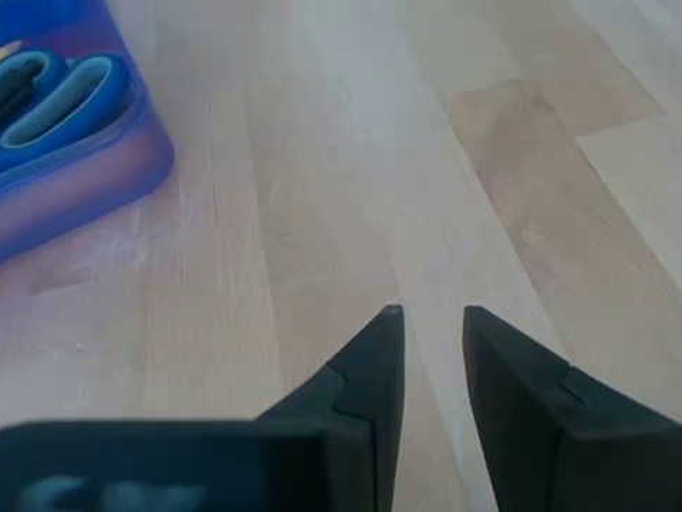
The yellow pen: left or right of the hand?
Left.
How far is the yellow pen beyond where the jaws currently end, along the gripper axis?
Around 6.1 inches.
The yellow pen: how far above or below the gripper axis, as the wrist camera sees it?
Up by 2.8 inches.
